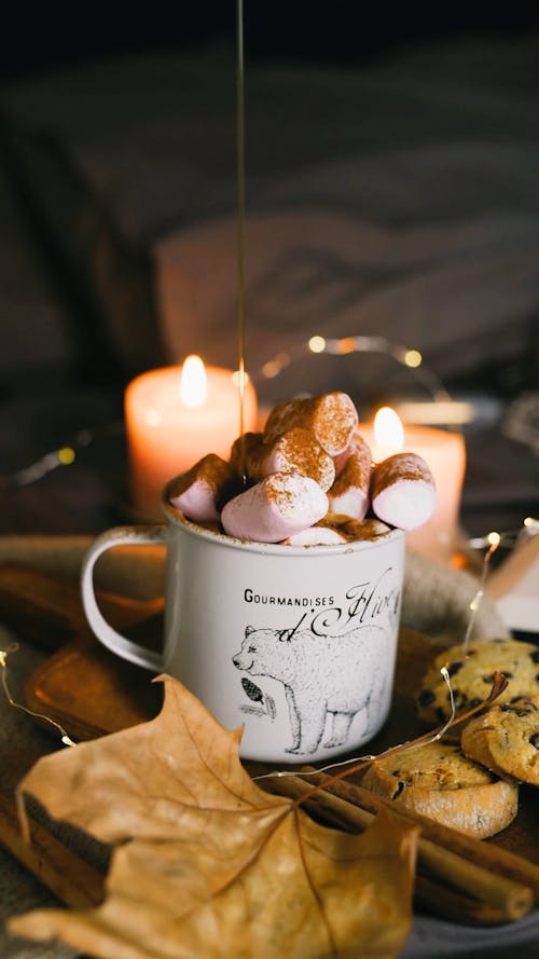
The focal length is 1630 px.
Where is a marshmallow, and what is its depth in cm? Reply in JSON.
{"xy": [275, 508], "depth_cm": 53.1}
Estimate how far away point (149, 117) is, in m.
1.126
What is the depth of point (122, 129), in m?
1.109
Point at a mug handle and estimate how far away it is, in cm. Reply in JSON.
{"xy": [91, 596], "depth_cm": 60.7}
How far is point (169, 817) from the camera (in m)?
0.509
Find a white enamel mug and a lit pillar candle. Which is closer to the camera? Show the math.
White enamel mug: at (273, 633), depth ≈ 55.9 cm
Lit pillar candle: at (179, 424), depth ≈ 82.9 cm
Depths: 55.9 < 82.9
Answer: white enamel mug
